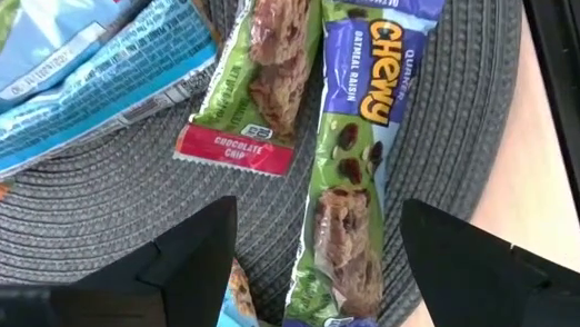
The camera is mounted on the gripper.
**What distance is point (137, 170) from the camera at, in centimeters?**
15.1 centimeters.

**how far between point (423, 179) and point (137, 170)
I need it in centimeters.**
11.7 centimeters.

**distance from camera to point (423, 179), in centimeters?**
14.2 centimeters.

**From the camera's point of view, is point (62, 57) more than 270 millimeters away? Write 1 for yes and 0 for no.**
0

